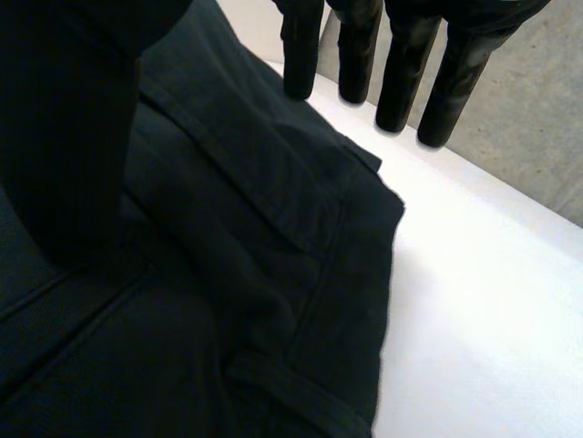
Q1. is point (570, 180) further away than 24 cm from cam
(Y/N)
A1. Y

